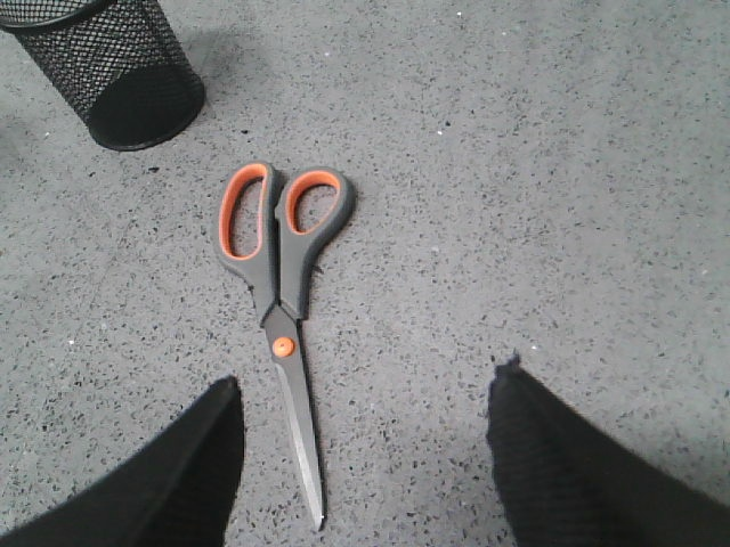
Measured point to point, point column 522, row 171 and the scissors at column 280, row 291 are 0.148 m apart.
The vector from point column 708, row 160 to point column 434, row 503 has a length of 0.225 m.
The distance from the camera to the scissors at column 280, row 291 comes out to 0.286 m.
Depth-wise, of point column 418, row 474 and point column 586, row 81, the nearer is point column 418, row 474.
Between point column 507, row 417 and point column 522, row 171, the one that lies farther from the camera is point column 522, row 171.
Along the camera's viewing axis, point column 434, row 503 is 0.227 m out.
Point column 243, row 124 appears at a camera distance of 0.368 m.
